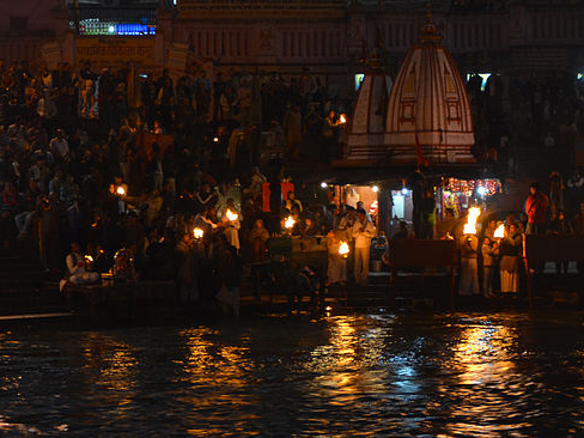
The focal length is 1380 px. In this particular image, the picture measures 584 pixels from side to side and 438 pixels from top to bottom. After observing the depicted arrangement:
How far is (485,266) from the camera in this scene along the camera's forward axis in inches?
1031

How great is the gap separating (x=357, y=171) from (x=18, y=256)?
7253 mm

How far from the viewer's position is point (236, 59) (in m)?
43.6

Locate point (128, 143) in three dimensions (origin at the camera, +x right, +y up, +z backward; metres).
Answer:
(-3.54, 1.65, -29.75)

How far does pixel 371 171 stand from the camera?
28.0 m

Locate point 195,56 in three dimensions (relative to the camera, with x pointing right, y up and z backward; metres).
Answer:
(-2.85, 4.79, -40.59)

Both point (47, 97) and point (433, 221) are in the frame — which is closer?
point (433, 221)

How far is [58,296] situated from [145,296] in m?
1.85

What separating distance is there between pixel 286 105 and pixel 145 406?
2165 cm

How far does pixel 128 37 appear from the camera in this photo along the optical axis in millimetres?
38631

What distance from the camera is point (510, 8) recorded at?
142ft

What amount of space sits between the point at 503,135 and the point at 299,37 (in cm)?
1090

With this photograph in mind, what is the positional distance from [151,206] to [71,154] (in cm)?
314

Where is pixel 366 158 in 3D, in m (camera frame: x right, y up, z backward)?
(1.58, 1.28, -29.09)

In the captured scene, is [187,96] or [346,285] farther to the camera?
[187,96]

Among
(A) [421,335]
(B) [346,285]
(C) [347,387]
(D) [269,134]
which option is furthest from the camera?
(D) [269,134]

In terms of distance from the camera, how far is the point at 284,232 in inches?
1069

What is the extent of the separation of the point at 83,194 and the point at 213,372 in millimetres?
12060

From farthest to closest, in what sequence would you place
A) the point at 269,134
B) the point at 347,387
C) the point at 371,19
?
the point at 371,19 → the point at 269,134 → the point at 347,387

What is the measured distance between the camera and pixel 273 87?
35283 millimetres

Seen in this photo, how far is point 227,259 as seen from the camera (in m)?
23.7

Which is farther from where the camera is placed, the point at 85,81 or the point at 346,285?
the point at 85,81

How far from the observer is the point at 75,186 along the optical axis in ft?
91.1
